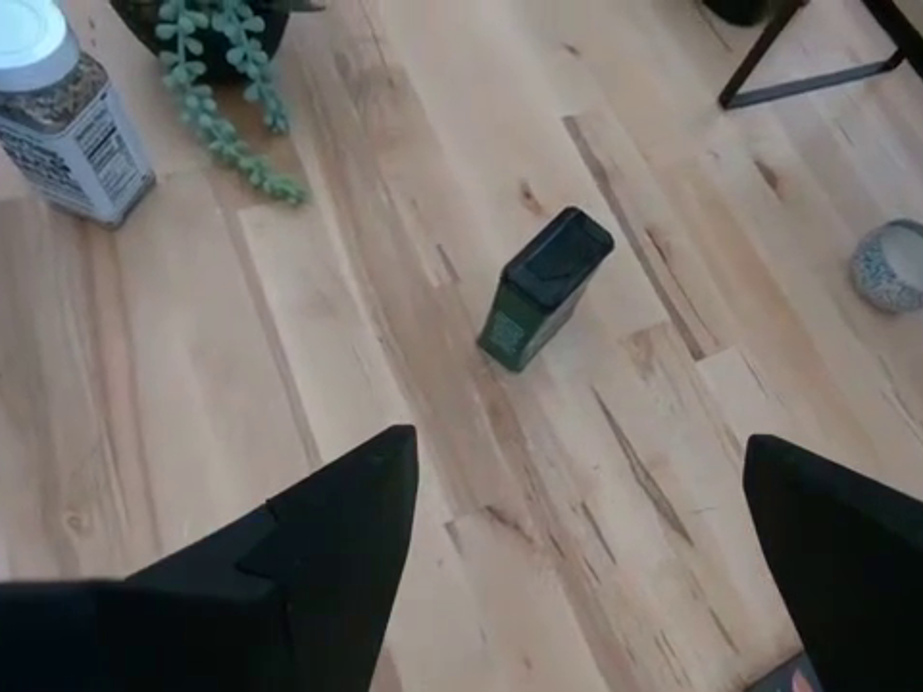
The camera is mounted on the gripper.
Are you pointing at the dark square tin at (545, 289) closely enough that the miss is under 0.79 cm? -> No.
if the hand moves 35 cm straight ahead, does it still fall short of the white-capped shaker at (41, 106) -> No.
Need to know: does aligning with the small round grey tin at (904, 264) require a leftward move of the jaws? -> No.
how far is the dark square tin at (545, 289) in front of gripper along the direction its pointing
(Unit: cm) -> Roughly 17.9 cm.
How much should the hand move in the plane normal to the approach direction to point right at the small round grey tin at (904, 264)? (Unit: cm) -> It's 23.7 cm right and 3.5 cm down.
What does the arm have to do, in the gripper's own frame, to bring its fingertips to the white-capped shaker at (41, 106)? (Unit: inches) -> Shift 8.5 in left, 2.4 in up and 7.2 in forward.
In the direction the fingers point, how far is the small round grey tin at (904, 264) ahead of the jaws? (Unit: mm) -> Approx. 307 mm.
